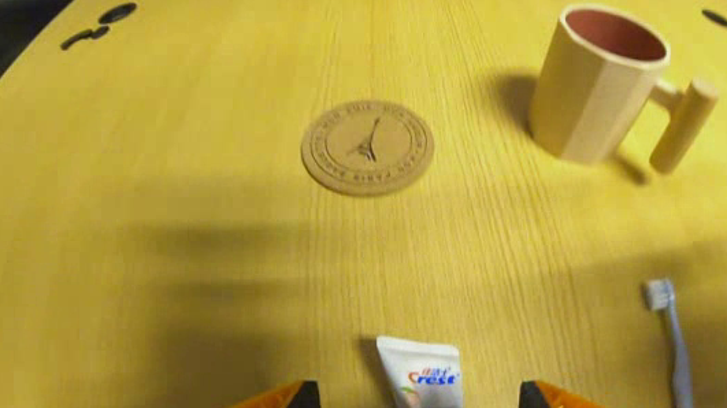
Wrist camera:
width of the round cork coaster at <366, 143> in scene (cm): 8.8
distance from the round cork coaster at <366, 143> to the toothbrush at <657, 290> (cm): 21.4
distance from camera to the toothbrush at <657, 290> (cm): 23.0
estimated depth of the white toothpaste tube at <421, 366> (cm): 18.8
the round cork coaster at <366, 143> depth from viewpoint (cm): 28.7
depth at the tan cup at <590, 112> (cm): 26.1
